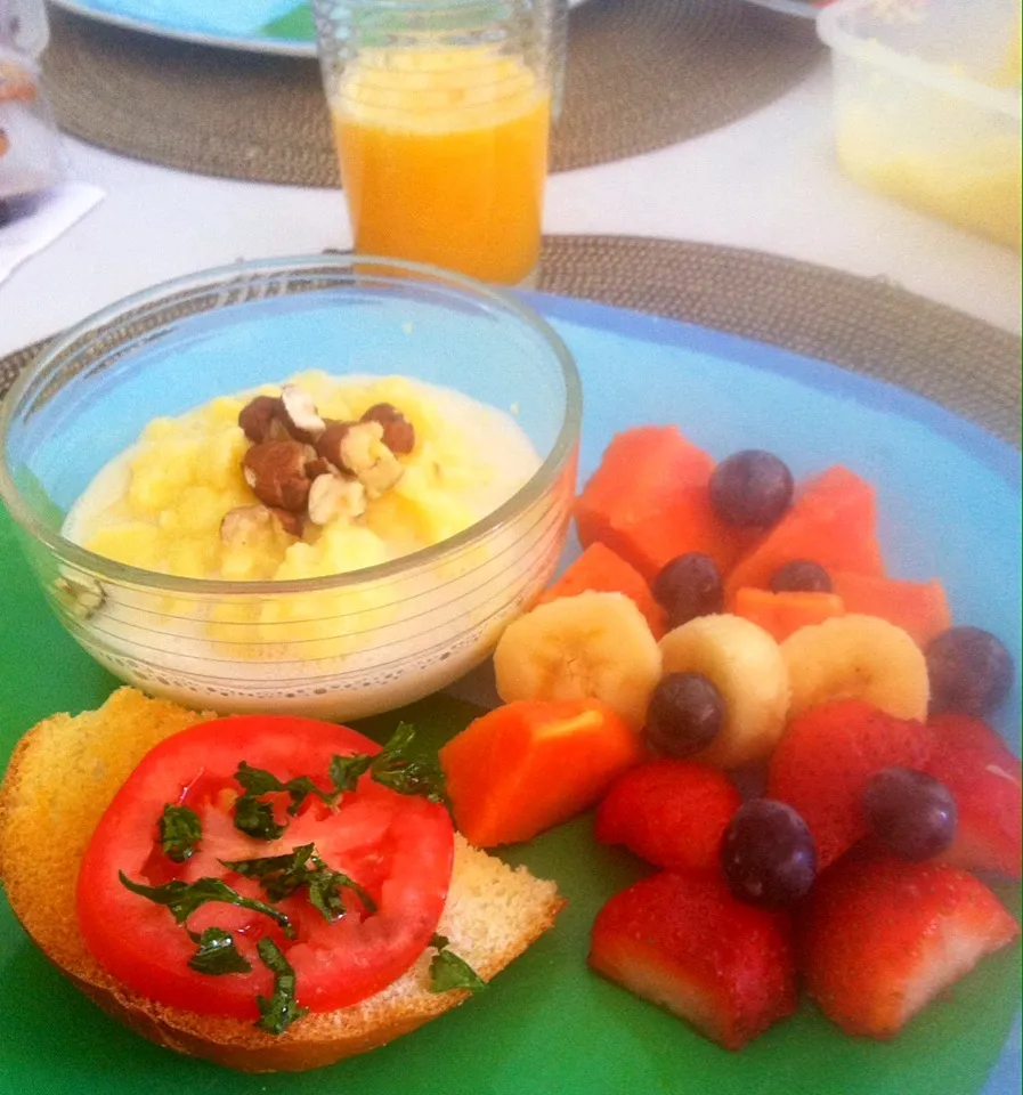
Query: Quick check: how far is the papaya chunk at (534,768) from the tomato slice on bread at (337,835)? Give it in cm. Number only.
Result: 4.5
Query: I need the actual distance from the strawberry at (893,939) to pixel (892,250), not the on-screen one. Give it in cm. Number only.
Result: 21.9
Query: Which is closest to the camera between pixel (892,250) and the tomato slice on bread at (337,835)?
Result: tomato slice on bread at (337,835)
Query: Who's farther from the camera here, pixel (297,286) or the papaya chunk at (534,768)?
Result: pixel (297,286)
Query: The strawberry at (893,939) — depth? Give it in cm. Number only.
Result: 31.7
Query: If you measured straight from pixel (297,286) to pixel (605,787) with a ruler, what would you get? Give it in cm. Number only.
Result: 16.8
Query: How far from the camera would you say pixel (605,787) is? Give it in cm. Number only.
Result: 35.8
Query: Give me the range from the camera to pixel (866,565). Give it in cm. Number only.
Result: 39.6
